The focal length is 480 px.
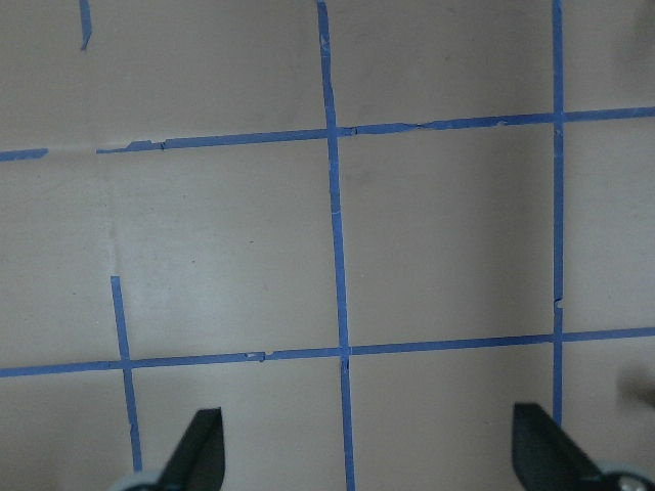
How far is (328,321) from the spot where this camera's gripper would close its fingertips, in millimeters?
369

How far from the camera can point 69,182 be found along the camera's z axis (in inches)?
20.05

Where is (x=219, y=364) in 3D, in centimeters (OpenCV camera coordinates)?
(-12.4, 13.4, 53.6)

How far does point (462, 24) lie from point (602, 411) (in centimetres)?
45.5

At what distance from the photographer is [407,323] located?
528 millimetres

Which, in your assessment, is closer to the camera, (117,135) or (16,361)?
(117,135)

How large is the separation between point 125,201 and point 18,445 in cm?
31.8

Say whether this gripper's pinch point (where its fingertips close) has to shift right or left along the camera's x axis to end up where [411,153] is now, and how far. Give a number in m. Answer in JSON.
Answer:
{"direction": "right", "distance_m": 0.075}

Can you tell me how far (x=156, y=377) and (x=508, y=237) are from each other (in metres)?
0.421

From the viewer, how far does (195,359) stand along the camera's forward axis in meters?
0.535

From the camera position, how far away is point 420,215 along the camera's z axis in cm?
51.1

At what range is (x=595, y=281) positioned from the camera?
520 millimetres

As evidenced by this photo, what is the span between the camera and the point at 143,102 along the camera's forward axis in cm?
49.7

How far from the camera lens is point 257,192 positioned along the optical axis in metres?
0.509

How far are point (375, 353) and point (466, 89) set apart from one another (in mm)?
299

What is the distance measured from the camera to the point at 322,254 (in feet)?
1.699

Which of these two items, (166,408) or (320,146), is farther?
(166,408)

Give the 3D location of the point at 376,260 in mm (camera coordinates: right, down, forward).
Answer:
(51, 16, 518)

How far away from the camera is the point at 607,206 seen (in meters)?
0.508

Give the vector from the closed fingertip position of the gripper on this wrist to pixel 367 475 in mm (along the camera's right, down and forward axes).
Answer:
(33, 209, 393)

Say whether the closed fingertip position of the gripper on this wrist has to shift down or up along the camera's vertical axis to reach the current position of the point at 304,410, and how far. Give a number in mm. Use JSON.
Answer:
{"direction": "down", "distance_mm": 131}

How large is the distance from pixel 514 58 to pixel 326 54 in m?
0.192

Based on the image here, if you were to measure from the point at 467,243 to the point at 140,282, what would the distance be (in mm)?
359

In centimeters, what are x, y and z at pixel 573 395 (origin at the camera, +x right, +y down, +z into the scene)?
(27.6, 17.0, 53.8)
